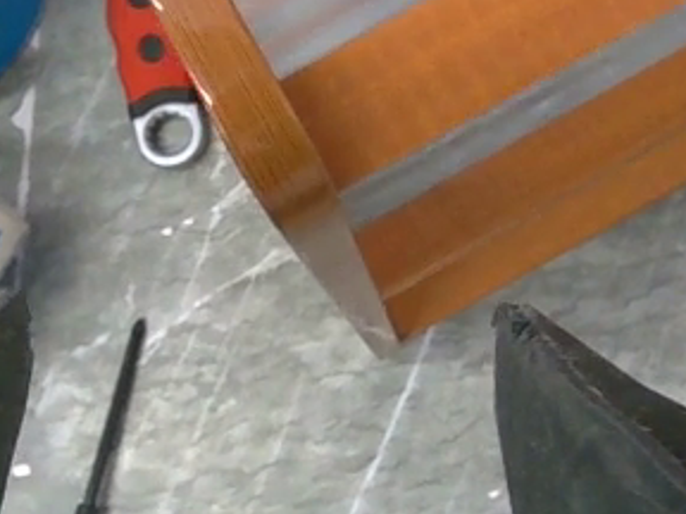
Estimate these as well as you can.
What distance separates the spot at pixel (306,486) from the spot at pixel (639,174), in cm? 18.8
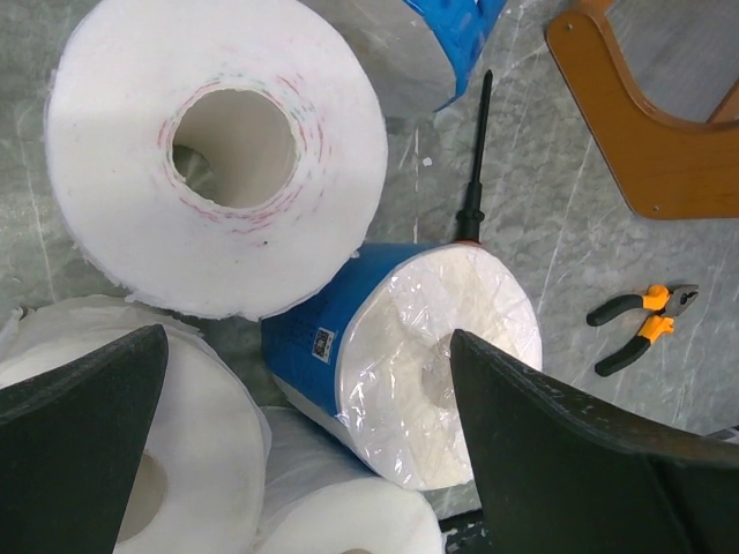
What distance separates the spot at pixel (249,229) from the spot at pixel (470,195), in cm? 21.7
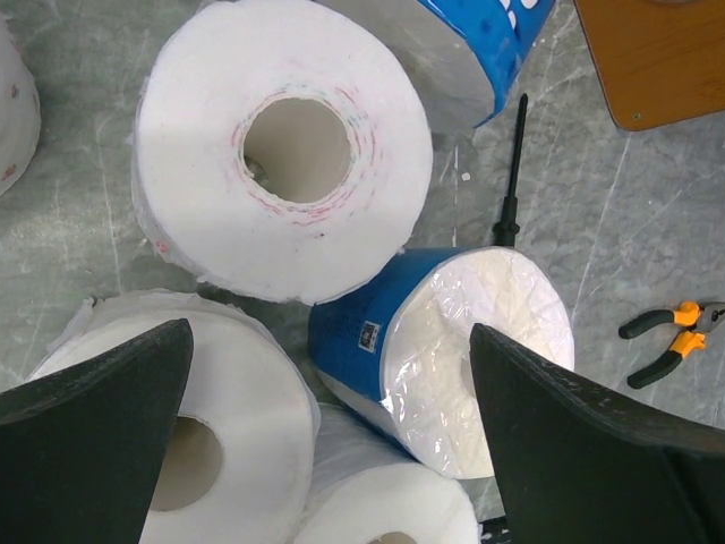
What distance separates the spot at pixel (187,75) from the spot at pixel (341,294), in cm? 9.1
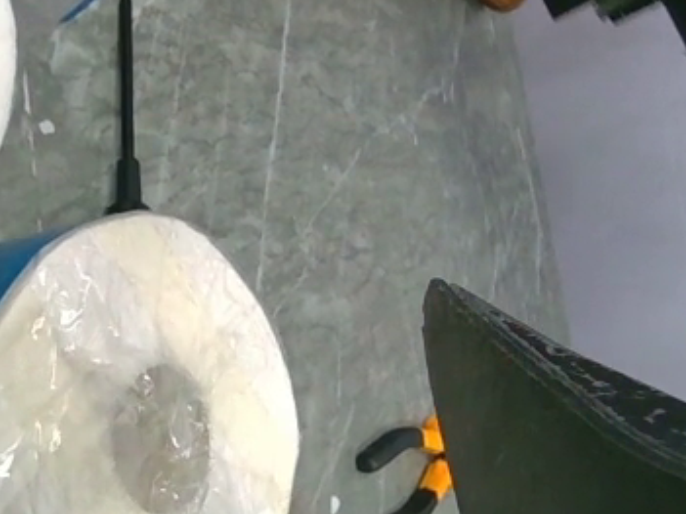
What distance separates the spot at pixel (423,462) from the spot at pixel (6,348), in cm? 39.3
